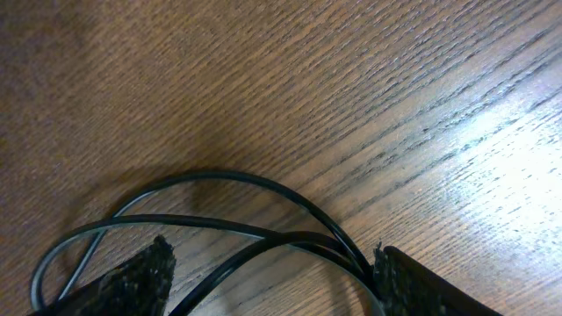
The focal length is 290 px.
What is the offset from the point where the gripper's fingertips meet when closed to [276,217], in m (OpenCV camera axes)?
(-0.001, -0.011, 0.016)

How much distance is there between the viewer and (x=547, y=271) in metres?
0.116

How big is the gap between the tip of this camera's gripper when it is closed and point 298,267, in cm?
2.4

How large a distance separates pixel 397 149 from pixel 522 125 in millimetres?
46

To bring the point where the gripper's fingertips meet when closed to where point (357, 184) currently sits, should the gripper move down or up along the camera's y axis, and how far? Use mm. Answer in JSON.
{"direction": "up", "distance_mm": 24}

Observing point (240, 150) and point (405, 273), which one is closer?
point (405, 273)

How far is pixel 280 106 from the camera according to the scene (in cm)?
10.1

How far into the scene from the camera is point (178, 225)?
0.360 feet

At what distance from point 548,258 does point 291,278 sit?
0.343 feet

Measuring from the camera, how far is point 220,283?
110 millimetres

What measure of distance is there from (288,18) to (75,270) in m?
0.127

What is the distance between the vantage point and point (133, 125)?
0.103 metres

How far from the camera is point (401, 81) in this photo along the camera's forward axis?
0.099 metres

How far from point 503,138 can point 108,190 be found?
149mm

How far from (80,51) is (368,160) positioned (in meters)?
0.109

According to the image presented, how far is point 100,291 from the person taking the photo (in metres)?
0.062

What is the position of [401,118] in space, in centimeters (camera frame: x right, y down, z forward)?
(4.3, -1.4, 10.2)

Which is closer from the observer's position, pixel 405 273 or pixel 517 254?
pixel 405 273

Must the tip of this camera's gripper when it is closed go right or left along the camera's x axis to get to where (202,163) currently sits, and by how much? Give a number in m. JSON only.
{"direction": "left", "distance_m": 0.029}

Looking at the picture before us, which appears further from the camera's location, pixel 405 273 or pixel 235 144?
pixel 235 144

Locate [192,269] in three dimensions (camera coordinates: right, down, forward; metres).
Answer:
(-0.036, 0.046, 0.116)

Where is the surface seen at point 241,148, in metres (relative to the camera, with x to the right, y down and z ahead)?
(-0.015, -0.004, 0.105)

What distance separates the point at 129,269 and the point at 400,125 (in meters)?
0.096

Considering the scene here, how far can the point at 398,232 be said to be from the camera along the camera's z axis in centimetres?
11.2

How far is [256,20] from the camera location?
3.75 inches
